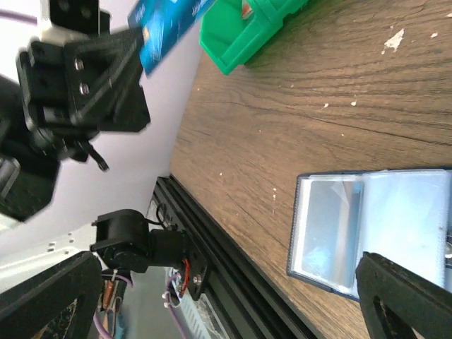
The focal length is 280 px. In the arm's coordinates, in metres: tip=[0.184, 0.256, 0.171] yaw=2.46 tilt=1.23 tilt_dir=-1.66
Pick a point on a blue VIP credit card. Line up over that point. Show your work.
Blue VIP credit card: pixel (165, 20)
Where the gripper would land: (447, 285)
Error right in the image ≈ -0.031 m
Error up in the image ≈ 0.148 m
Image right, in the arm's axes = (cos(yaw), sin(yaw)) = (cos(2.46), sin(2.46)) = (-0.777, 0.630)
Image up, in the arm's axes = (-sin(yaw), cos(yaw)) = (-0.630, -0.777)
Move = error right · image right + error up · image up = -0.031 · (-0.777, 0.630) + 0.148 · (-0.630, -0.777) = (-0.069, -0.135) m
Goal = tip + move = (0.184, 0.256) + (-0.069, -0.135) = (0.115, 0.121) m
Distance to move = √((-0.069)² + (-0.135)²) = 0.152 m
Lined up before moving (within 0.02 m)? 0.152 ≥ 0.02, so no
